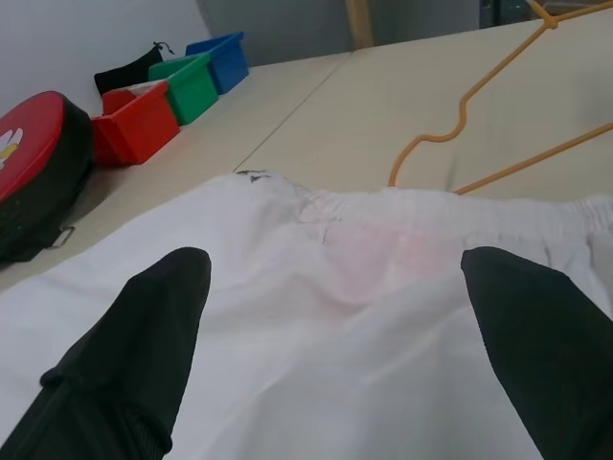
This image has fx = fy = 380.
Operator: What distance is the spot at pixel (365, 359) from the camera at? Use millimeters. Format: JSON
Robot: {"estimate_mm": 185}
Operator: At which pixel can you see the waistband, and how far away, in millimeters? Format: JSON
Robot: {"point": [414, 205], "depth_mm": 267}
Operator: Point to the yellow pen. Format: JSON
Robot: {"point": null}
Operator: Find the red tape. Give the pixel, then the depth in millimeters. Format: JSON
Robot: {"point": null, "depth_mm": null}
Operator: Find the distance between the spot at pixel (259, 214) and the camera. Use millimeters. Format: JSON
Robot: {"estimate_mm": 302}
